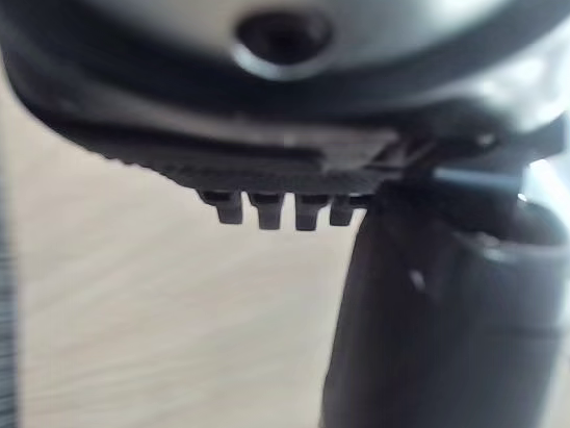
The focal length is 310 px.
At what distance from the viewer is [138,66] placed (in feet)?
0.153

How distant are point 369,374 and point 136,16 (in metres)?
0.066

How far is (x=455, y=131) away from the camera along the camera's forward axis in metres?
0.048

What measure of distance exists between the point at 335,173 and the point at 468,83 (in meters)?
0.023

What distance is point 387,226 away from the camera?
57 millimetres

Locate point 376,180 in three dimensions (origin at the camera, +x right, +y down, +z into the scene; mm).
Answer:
(17, -6, 58)

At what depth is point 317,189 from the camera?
0.068 meters

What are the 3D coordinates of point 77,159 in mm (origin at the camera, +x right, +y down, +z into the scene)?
(-342, -87, 536)

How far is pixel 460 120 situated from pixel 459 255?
2.0cm

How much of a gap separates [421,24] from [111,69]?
0.042 metres

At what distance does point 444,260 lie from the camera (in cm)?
4.7

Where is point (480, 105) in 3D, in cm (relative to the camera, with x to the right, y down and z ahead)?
(2.8, -1.6, 4.6)

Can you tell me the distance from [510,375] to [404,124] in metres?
0.039

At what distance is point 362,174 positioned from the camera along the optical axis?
5.6cm

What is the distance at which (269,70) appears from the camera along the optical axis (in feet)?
0.153

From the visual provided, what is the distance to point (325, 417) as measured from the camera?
0.063 m

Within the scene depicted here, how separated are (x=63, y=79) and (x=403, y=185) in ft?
0.182

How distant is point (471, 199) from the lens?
5.1 centimetres
